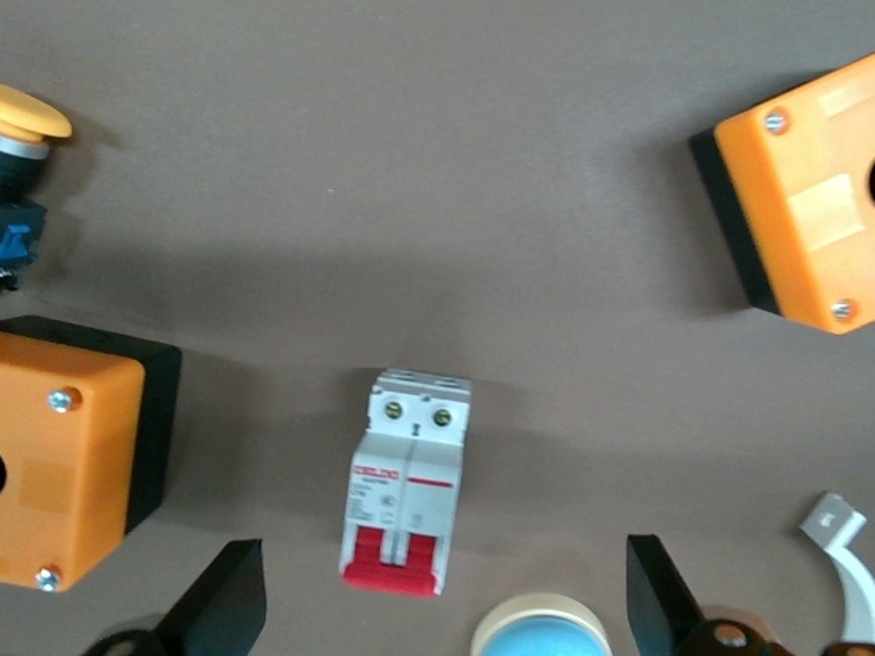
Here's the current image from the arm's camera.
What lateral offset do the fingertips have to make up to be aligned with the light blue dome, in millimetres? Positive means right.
36
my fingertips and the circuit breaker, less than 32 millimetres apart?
nope
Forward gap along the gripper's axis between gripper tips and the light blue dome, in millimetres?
81
